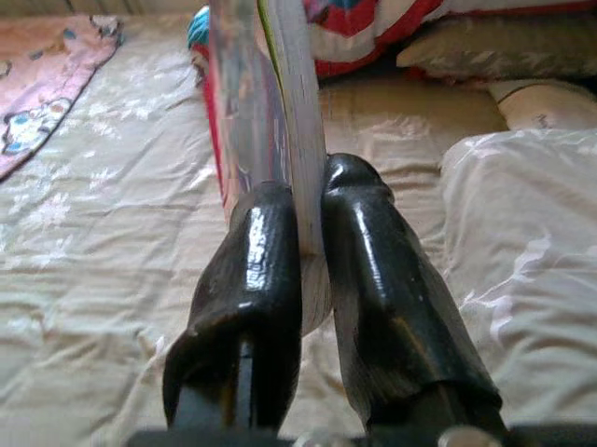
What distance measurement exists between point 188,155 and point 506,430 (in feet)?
2.35

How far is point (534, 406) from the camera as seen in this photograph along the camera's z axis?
303mm

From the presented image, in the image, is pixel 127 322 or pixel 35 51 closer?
pixel 127 322

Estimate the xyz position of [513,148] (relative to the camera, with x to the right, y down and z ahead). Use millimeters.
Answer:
(289, -94, 494)

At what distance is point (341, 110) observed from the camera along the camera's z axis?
0.77 meters

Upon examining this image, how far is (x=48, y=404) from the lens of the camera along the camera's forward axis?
16.26 inches

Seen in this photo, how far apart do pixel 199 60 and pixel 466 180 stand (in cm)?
60.8

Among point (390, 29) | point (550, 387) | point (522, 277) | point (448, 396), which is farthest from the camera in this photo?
point (390, 29)

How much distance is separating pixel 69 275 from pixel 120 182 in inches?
8.09

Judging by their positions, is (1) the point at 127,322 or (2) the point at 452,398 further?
(1) the point at 127,322

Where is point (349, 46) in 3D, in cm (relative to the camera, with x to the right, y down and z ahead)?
(10.6, -34.4, 74.2)

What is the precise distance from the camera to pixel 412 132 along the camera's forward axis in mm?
702

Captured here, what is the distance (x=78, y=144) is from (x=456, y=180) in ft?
2.37

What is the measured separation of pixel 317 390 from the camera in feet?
1.30

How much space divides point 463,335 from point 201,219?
56.0cm

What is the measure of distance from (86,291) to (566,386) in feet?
1.80

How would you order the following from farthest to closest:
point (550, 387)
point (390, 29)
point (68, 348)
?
point (390, 29), point (68, 348), point (550, 387)

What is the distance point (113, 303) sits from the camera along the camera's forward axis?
19.67 inches

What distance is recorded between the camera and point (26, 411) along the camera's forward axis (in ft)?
1.34

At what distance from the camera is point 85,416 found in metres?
0.40

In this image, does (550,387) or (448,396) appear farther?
(550,387)

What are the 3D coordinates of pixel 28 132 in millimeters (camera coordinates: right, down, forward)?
(-560, -182, 786)

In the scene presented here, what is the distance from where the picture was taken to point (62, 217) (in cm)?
62.5
